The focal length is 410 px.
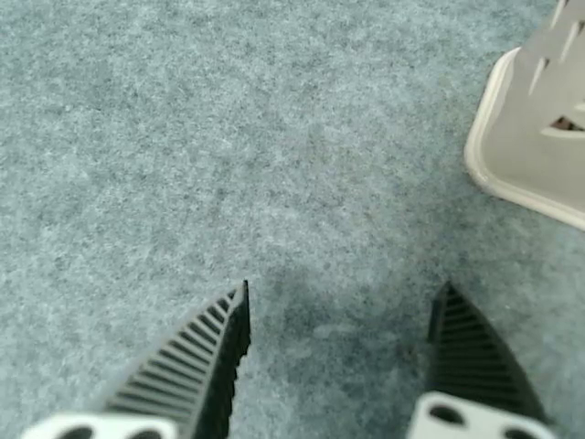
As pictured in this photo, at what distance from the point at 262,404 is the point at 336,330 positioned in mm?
31

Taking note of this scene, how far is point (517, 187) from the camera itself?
138 millimetres

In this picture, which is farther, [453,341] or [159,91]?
[159,91]

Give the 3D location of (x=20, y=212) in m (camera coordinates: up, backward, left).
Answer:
(0.001, -0.138, 0.087)

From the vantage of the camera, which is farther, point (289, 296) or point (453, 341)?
point (289, 296)

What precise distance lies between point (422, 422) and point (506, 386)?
0.024 metres

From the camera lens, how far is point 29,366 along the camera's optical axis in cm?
12.5

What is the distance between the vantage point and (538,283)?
136 millimetres

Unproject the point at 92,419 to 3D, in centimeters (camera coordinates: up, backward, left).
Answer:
(-3.4, -7.0, 3.2)

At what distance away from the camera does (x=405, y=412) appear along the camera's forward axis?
12.6 centimetres

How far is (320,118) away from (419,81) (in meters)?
0.039

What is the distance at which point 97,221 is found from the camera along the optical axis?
0.137 m

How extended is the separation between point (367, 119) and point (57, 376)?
0.423 feet

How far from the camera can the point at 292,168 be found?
14.3 cm

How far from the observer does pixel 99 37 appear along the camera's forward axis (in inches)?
6.09

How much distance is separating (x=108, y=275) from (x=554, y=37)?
14.4 centimetres

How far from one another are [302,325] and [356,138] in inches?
2.60

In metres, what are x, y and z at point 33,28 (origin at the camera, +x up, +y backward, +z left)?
(0.070, -0.155, 0.093)

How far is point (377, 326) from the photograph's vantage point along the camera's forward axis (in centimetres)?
13.1

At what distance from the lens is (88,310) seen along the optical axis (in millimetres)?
130
